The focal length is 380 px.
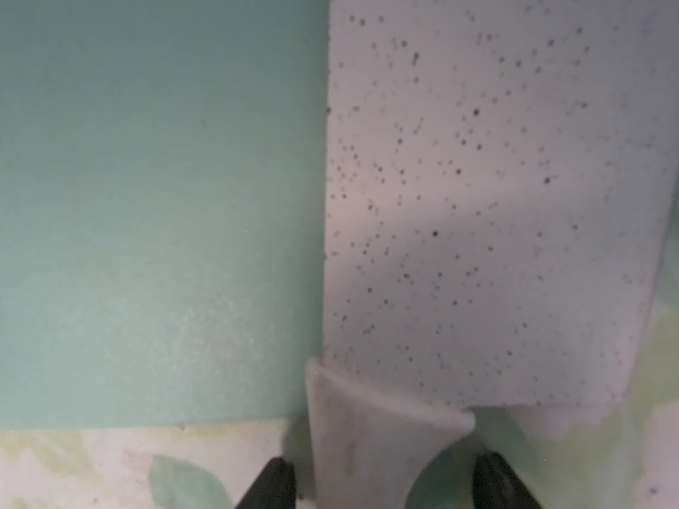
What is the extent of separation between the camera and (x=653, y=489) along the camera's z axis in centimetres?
9.0

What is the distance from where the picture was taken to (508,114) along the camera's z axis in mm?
73

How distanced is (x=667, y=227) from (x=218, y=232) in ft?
0.310

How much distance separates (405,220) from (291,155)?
2.7cm

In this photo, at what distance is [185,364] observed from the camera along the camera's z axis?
9.3cm

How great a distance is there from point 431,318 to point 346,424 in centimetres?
2.7

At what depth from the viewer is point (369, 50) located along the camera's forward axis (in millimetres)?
72

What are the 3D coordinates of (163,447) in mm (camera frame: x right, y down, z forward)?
(-43, 45, 100)

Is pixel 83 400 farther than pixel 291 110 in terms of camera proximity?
Yes

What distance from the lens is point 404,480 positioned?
8.2 centimetres

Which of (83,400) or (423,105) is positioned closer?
(423,105)

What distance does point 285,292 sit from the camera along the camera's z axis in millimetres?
86

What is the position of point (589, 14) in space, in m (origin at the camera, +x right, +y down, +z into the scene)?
(0.046, -0.041, 0.067)

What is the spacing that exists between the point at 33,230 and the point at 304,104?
0.064 m

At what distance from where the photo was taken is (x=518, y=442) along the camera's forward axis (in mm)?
90

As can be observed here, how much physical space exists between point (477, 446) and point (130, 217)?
9.3 cm

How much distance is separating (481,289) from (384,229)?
2.4cm

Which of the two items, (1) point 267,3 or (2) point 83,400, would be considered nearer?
(1) point 267,3

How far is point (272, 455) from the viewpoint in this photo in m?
0.096

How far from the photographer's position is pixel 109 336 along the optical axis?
3.65 inches

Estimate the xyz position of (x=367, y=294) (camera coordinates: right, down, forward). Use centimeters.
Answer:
(0.6, 0.8, 8.3)
